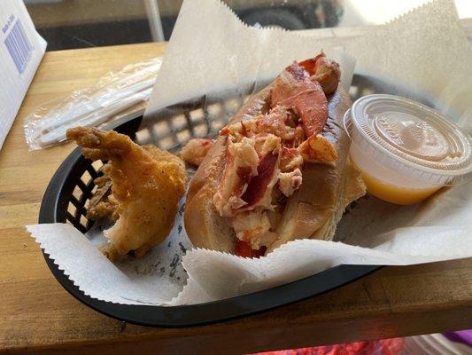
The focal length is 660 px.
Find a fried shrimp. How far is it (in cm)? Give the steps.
Position in the image: (135, 189)
Endpoints: (112, 132), (156, 244)
Span in the image = √((156 − 112)² + (244 − 132)²) = 120 px
Real span ≈ 5.9 cm
Depth = focal length × real span ÷ span in the image = 660 × 5.9 ÷ 120 = 32.5 cm
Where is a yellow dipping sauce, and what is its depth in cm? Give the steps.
Position in the image: (406, 148)
Endpoints: (344, 119), (468, 178)
Span in the image = √((468 − 344)² + (178 − 119)²) = 137 px
Real span ≈ 7.2 cm
Depth = focal length × real span ÷ span in the image = 660 × 7.2 ÷ 137 = 34.7 cm
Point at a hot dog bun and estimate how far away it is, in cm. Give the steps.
Position in the image: (299, 207)
Endpoints: (184, 221), (351, 164)
Span in the image = √((351 − 184)² + (221 − 164)²) = 176 px
Real span ≈ 8.7 cm
Depth = focal length × real span ÷ span in the image = 660 × 8.7 ÷ 176 = 32.6 cm
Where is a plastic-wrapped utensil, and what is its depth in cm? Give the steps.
Position in the image: (90, 105)
Endpoints: (25, 137), (161, 62)
Span in the image = √((161 − 25)² + (137 − 62)²) = 155 px
Real span ≈ 10.1 cm
Depth = focal length × real span ÷ span in the image = 660 × 10.1 ÷ 155 = 43.0 cm
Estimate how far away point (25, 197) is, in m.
0.364
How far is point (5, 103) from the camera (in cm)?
40.8
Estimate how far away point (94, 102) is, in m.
0.429
